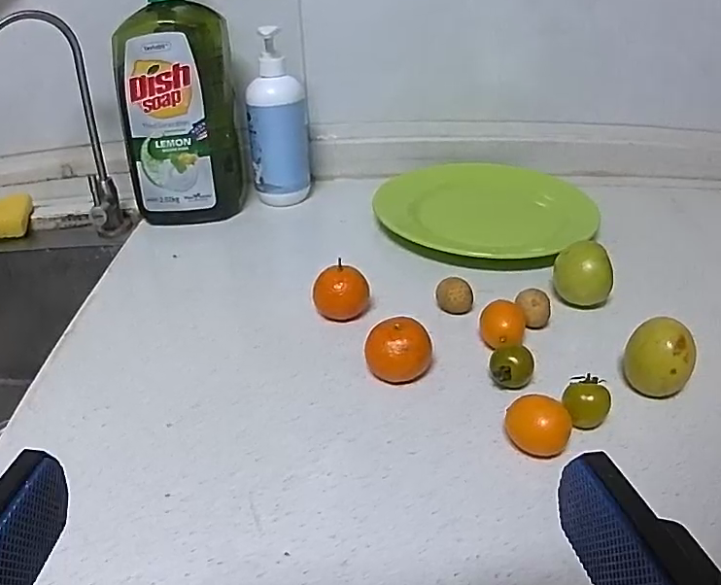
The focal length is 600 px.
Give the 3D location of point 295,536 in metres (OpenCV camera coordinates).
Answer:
(-0.030, 0.120, 0.275)

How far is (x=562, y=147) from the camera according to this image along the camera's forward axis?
0.667 meters

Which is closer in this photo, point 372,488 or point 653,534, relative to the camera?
point 653,534

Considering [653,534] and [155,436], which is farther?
[155,436]

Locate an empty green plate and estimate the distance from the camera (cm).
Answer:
(485, 211), 58.6 cm

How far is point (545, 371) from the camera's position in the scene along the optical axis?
0.380 metres

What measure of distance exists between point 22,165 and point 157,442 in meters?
0.527

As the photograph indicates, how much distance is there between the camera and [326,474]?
312 millimetres

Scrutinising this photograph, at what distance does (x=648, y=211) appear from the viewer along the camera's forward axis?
596 millimetres

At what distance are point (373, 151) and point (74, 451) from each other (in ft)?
1.551

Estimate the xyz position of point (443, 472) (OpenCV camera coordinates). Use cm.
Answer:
(4.6, 9.7, 31.0)

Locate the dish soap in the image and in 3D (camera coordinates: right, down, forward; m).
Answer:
(178, 111), at (-0.169, -0.171, 0.524)

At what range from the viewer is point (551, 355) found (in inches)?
15.54

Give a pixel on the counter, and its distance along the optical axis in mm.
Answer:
[222,500], 294 mm

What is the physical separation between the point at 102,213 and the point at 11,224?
0.138 metres

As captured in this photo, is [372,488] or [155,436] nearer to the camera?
[372,488]

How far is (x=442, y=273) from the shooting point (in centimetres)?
49.1

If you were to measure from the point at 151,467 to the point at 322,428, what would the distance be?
0.102m

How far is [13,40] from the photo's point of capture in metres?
0.588

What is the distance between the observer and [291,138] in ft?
1.911
